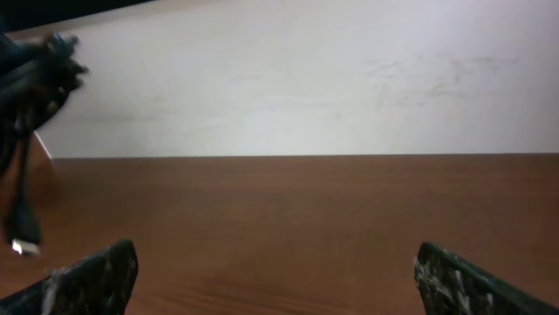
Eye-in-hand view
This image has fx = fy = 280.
Operator: How far does the camera sit from the surface at [524, 226]?
[1] 76.2 centimeters
[2] 39.4 centimeters
Robot: 2
Operator: By how much does the camera's distance to the surface at [453, 24] exceed its distance to the surface at [23, 118]?
[1] 26.2 centimeters
[2] 205.4 centimeters
[3] 103.4 centimeters
[4] 52.1 centimeters
Robot: 1
Operator: Where along the depth axis is the surface at [92, 270], counting from the camera?
[1] 7.3 centimeters
[2] 5.1 centimeters
[3] 3.5 centimeters
Robot: 1
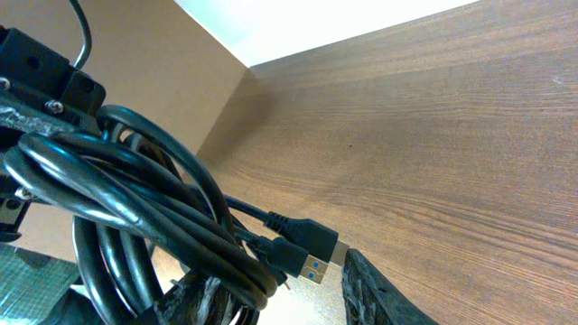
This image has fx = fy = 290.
Operator: How far does the camera sit from the surface at [386, 137]?
[1] 13.7 centimeters
[2] 25.8 centimeters
[3] 48.9 centimeters
[4] 7.2 centimeters
Robot: 3
Operator: By how much does the camera's distance to the surface at [325, 113] exceed its distance to the surface at [512, 218]?
[1] 32.3 centimeters
[2] 23.1 centimeters
[3] 45.3 centimeters
Robot: 1
Operator: Where along the depth axis is the surface at [484, 161], counting from the camera?
[1] 18.0 centimeters
[2] 25.6 centimeters
[3] 36.4 centimeters
Robot: 3
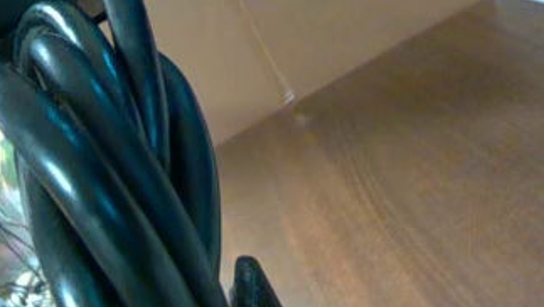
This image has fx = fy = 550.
Operator: How far does the camera sit from the surface at [501, 129]?
[1] 71.4 centimeters
[2] 109.8 centimeters
[3] 168.9 centimeters
[4] 259.8 centimeters
Robot: 1
Operator: Where along the depth axis is the surface at [450, 260], counting from the camera?
[1] 36.9 centimeters
[2] 58.7 centimeters
[3] 23.2 centimeters
[4] 93.6 centimeters
Robot: 2
